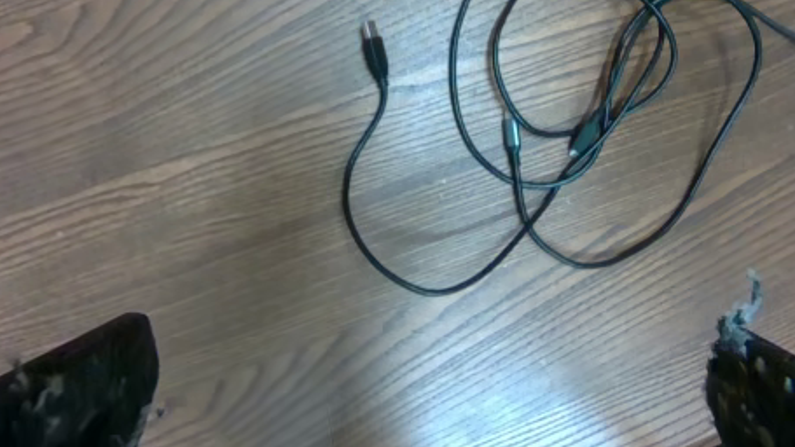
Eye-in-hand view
Along the approach vector, what's the offset from the TCP to the small plug at (371, 35)?
(A) 17.8 centimetres
(B) 34.0 centimetres
(C) 9.3 centimetres
(D) 64.8 centimetres
=> B
left or right to line up w/ the small plug at (371, 35)?
(A) left
(B) right
=> A
